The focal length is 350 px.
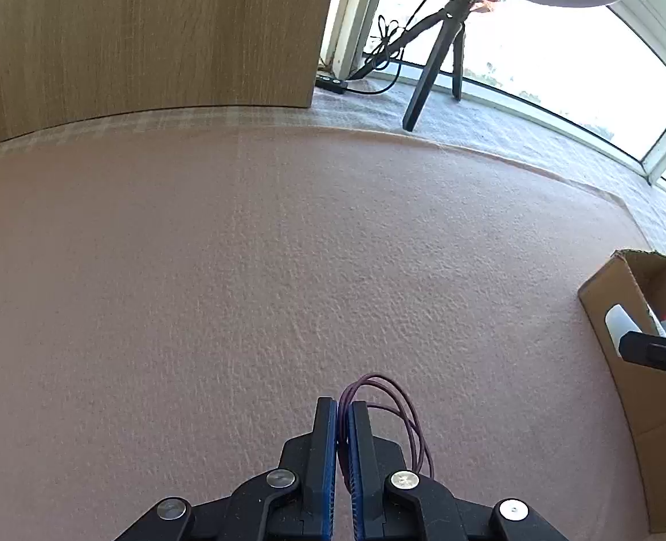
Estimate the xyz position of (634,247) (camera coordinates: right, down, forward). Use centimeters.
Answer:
(43.4, -5.2, 37.3)

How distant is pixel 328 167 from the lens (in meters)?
0.298

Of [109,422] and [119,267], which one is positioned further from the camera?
[119,267]

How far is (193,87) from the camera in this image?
31.9 centimetres

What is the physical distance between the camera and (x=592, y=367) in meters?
0.227

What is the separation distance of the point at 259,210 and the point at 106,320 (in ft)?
0.427

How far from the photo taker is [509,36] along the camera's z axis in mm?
446

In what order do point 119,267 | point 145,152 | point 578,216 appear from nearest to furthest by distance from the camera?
point 119,267 < point 145,152 < point 578,216

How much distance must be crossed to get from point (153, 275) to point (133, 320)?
0.109 ft

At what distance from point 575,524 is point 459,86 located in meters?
0.542

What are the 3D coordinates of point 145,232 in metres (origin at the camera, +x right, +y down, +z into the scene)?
(-0.131, -0.030, 0.223)

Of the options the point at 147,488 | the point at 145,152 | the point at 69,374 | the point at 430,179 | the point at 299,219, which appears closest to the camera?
the point at 147,488

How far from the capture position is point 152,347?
176mm

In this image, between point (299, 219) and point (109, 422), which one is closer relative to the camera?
point (109, 422)

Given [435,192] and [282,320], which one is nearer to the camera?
[282,320]

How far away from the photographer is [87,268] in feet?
0.645

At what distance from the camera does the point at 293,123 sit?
33.9 cm

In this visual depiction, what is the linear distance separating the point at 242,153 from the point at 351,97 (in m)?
0.187

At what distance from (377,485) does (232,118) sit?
1.142 ft

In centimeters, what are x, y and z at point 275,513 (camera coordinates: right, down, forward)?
(-1.3, 5.2, 6.3)

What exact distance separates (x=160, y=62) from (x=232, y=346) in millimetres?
308

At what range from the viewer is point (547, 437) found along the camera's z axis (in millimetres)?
184

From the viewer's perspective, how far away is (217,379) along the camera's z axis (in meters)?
0.173
